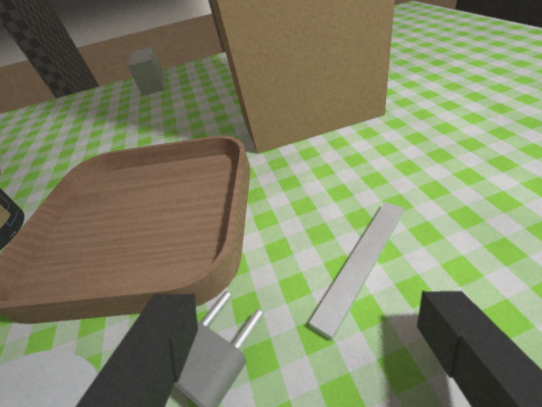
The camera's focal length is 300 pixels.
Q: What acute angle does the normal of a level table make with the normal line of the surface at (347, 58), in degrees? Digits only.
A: 90
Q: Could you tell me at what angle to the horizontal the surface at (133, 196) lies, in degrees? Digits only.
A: 0
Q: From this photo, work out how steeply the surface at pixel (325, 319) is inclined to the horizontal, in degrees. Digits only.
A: 0
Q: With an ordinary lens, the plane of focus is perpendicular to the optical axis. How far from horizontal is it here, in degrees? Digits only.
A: 47
